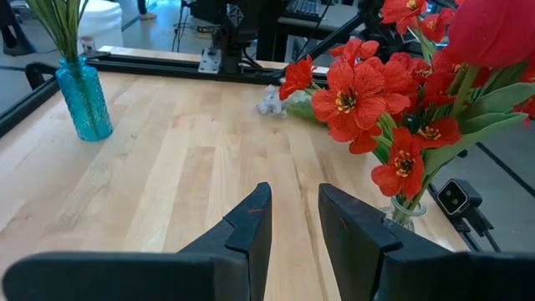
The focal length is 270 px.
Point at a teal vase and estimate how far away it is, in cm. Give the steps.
Pixel: (77, 75)
Endpoints: (73, 63), (97, 140)
Size in pixels = sqrt((97 - 73)**2 + (140 - 63)**2) = 81 px
Physical size ~ 13.1 cm
Depth = focal length * physical size / size in pixels = 270 * 13.1 / 81 = 43.7 cm
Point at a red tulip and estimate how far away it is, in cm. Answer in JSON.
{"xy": [493, 23], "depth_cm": 12.2}
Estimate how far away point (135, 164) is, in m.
0.439
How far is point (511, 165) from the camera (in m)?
2.106
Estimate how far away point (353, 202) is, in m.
0.086
